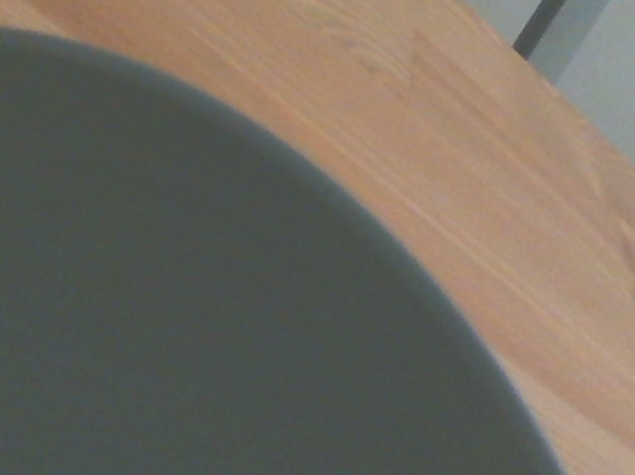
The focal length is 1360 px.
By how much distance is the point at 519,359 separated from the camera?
0.535 m

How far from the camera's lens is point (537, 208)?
589 mm

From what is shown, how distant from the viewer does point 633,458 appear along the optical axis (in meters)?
0.574

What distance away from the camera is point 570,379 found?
1.835ft

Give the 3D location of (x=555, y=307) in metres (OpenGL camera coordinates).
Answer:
(0.100, -0.029, -0.569)

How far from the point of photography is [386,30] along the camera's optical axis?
1.800ft

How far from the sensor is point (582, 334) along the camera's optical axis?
580 mm

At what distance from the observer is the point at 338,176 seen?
489 millimetres

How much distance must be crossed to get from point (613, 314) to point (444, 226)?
4.75 inches

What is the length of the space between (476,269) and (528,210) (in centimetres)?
6.1

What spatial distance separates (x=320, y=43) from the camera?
510mm

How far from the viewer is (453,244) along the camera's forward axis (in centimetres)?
52.9

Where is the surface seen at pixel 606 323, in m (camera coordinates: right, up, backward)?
(0.128, -0.038, -0.600)

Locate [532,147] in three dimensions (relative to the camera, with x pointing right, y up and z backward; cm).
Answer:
(9.6, 4.0, -60.7)
